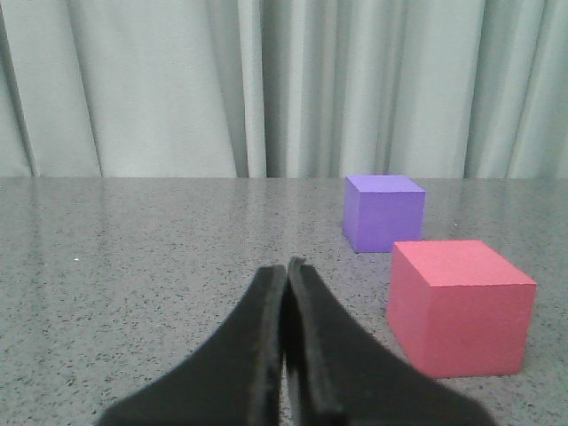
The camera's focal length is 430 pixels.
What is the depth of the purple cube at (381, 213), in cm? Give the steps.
Real size ≈ 7.9 cm
Edges: (343, 213), (423, 213)
Size in the image = 423 − 343 = 80 px
Distance from the camera = focal length × real size ÷ size in the image = 430 × 7.9 ÷ 80 = 42.5 cm
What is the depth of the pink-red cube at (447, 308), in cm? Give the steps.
Real size ≈ 8.7 cm
Edges: (387, 308), (532, 308)
Size in the image = 532 − 387 = 145 px
Distance from the camera = focal length × real size ÷ size in the image = 430 × 8.7 ÷ 145 = 25.8 cm
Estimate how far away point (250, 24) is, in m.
0.59
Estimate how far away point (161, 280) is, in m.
0.35
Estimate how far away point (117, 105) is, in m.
0.62
